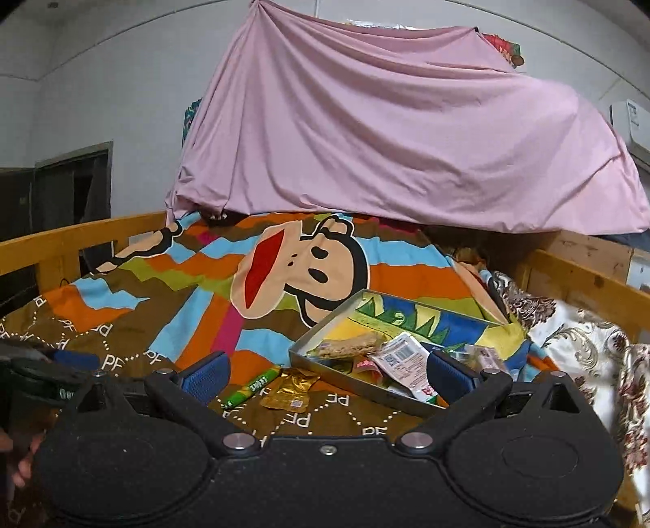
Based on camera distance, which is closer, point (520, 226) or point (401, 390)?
point (401, 390)

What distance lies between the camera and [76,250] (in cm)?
48.5

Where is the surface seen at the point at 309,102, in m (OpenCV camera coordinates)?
(-0.062, -0.573, 0.858)

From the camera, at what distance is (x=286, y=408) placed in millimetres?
364

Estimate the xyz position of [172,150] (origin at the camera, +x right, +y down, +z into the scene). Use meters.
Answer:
(-0.677, -0.566, 1.109)

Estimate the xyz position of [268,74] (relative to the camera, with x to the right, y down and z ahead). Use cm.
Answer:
(-21.5, -74.6, 89.7)

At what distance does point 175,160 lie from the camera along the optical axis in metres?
1.119

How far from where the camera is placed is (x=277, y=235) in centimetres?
70.6

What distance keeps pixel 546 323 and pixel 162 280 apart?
74.9 centimetres

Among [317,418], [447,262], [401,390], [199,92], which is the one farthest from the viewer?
[199,92]

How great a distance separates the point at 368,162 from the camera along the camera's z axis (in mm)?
801

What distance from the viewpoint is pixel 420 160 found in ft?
2.381

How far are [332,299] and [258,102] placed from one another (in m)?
0.764

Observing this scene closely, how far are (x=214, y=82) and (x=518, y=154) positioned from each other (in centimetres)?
100.5

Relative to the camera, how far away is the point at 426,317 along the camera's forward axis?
0.562 metres

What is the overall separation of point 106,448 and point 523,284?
91.7 centimetres

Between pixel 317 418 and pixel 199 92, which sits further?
pixel 199 92

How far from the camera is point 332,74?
0.814m

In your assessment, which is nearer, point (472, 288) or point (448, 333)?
point (448, 333)

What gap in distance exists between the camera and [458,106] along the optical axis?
67.8cm

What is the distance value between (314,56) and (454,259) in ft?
2.611

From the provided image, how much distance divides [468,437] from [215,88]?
3.817ft

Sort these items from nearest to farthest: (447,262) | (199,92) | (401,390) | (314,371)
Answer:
(401,390) → (314,371) → (447,262) → (199,92)
